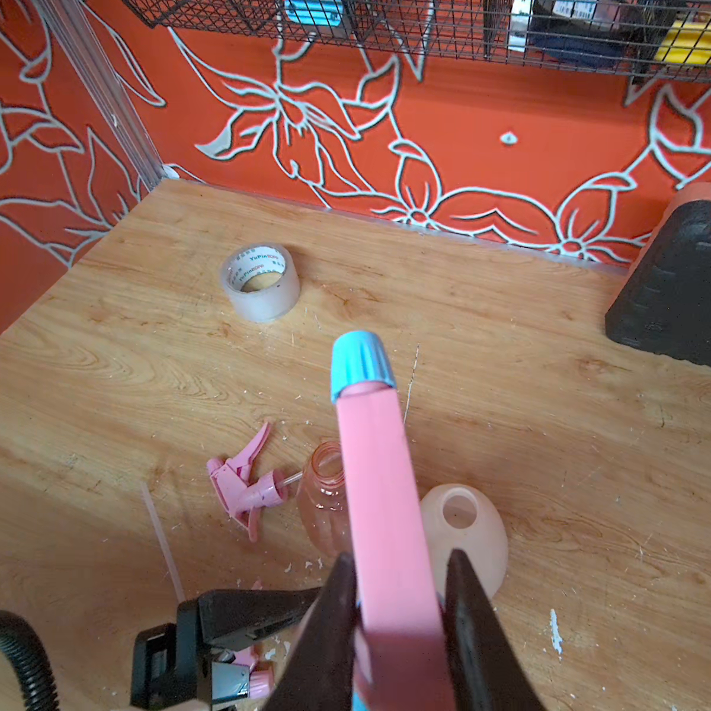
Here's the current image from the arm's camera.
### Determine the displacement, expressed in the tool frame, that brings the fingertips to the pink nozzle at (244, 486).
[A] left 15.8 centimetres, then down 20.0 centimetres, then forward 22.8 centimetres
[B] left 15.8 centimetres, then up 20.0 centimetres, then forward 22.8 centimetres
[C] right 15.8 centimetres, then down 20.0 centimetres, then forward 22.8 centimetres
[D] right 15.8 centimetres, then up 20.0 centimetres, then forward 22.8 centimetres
A

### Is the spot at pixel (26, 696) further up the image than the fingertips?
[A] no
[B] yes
A

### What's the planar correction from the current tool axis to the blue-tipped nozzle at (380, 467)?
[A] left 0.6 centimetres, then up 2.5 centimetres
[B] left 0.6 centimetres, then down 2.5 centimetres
A

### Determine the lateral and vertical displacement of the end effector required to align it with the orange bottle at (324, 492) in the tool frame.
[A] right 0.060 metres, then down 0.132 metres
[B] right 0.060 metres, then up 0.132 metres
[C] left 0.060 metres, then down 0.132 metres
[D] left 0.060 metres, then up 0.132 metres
C

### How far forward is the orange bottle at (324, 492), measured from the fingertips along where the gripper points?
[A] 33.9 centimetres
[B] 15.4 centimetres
B

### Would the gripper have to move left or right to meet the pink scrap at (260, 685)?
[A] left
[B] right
A

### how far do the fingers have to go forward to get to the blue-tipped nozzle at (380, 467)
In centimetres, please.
0.7 centimetres

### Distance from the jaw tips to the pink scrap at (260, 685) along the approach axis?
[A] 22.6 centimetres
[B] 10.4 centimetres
B

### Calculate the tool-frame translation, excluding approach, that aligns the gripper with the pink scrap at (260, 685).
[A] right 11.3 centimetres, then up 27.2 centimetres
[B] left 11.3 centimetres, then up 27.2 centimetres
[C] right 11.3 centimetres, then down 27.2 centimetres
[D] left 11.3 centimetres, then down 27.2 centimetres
D

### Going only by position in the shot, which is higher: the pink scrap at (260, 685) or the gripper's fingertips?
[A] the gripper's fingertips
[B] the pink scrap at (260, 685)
A

